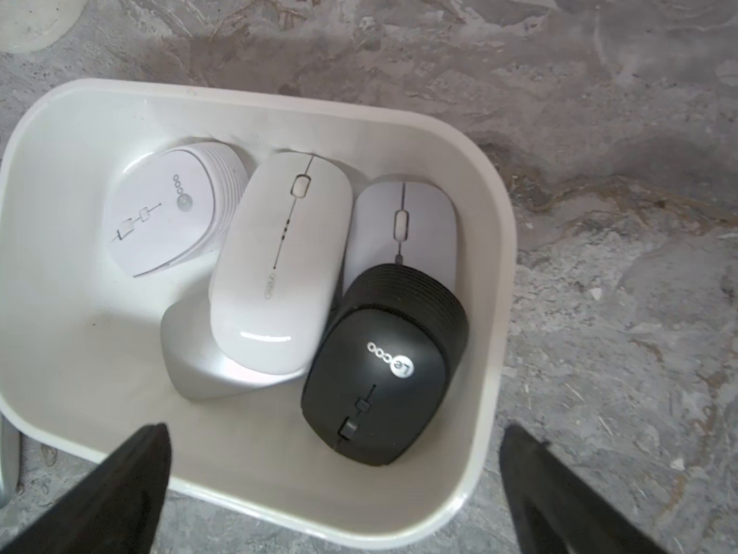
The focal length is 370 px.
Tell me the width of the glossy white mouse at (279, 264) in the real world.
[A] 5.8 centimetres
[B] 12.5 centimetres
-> [A]
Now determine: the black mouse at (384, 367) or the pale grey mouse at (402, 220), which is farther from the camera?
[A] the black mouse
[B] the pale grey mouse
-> [B]
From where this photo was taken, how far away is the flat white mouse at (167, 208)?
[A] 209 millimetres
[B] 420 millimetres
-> [A]
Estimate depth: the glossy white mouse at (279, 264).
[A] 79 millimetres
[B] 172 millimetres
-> [B]
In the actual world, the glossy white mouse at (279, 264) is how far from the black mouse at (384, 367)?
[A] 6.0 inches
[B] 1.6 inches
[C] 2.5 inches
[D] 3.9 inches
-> [C]
